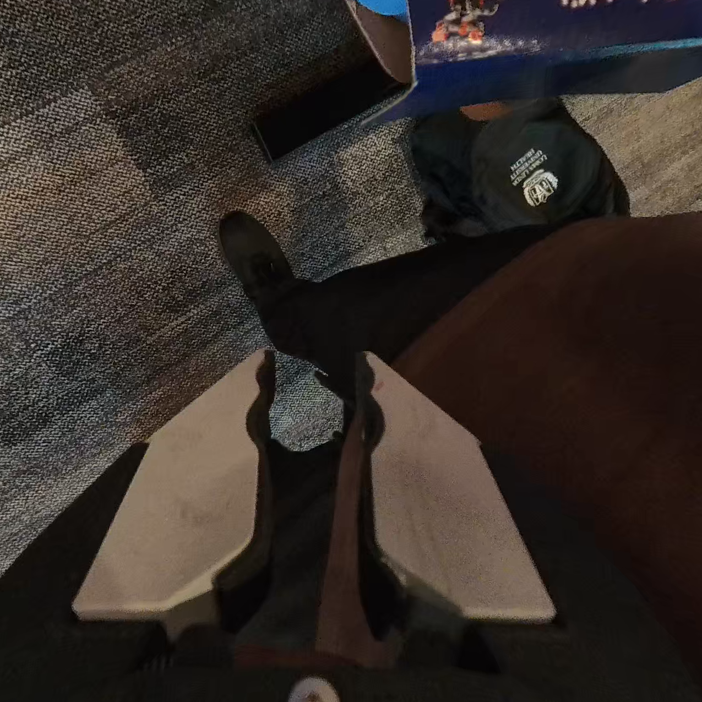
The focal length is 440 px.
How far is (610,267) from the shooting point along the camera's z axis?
0.239 metres

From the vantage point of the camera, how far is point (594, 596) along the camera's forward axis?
0.065 metres

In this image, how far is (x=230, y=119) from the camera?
2.878ft

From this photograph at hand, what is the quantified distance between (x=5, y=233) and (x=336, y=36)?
0.720 m

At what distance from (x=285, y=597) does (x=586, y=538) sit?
0.264 metres

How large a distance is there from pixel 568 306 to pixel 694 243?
0.061 meters

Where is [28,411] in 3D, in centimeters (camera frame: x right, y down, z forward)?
(-62.3, 12.0, 79.9)

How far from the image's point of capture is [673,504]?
0.557ft

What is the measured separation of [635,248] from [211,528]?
9.89 inches

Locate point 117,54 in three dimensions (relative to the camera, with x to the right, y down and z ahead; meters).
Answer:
(-0.399, -0.493, 0.779)

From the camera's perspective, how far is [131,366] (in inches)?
34.20

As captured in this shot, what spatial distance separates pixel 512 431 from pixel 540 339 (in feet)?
0.169

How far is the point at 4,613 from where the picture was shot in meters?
0.055

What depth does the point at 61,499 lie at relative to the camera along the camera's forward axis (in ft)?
2.783

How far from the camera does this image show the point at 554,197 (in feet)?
3.289

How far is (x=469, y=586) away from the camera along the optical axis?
0.065m

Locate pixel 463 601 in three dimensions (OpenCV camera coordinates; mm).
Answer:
(16, 37, 62)
